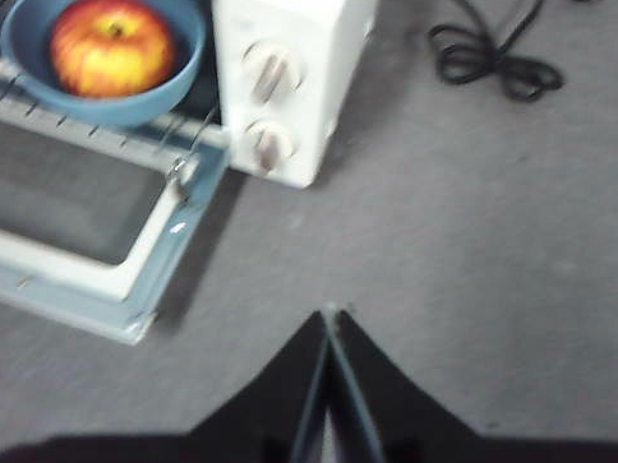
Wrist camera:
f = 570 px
**Question:** I need the actual distance from the apple at (x=111, y=44) to the point at (x=404, y=134), not the on-screen one. Tell me briefly.
**Answer:** Roughly 10.7in.

**Question:** Range to the apple at (x=111, y=44)? Tell me briefly.
**Answer:** Maybe 14.1in.

**Question:** what depth is the open door at (x=68, y=268) at
Answer in a sentence.
**Answer:** It's 15.9in away.

**Question:** Checking: how far is the bowl at (x=162, y=82) from my camera right now? Answer in a sentence.
**Answer:** It's roughly 14.9in from the lens.

